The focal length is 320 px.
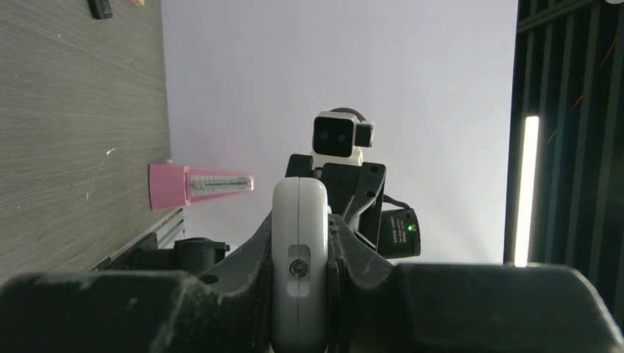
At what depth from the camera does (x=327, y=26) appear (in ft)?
2.612

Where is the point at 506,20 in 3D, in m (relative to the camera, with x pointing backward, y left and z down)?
(-0.853, -0.528, -0.424)

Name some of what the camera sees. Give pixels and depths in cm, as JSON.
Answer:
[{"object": "remote", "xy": [299, 213], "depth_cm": 9.4}]

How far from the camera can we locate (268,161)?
82.5 centimetres

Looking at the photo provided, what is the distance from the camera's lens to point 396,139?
86.0 cm

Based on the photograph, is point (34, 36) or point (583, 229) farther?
point (583, 229)

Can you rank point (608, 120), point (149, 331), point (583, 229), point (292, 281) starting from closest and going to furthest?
1. point (149, 331)
2. point (292, 281)
3. point (608, 120)
4. point (583, 229)

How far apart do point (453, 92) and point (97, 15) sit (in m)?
0.805

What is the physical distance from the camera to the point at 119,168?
49.9 cm

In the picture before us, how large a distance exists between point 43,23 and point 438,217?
90.8 cm

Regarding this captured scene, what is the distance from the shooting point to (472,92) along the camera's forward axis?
0.868m

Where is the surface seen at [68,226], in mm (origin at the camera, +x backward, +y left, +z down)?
(-372, 288, 59)

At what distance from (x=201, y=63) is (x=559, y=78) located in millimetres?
2236

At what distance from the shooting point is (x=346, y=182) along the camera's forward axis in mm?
299

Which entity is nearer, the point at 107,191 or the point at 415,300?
the point at 415,300

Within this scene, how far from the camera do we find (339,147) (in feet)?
1.076

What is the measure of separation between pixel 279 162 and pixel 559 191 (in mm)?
2023

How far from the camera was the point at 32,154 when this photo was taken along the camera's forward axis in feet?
1.048
